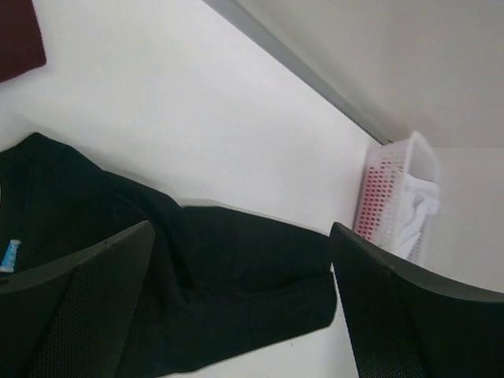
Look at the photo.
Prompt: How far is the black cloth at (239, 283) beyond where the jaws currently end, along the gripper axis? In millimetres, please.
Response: about 99 mm

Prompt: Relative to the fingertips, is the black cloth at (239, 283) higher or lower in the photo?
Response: lower

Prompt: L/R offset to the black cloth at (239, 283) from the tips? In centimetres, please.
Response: left by 1.4 cm

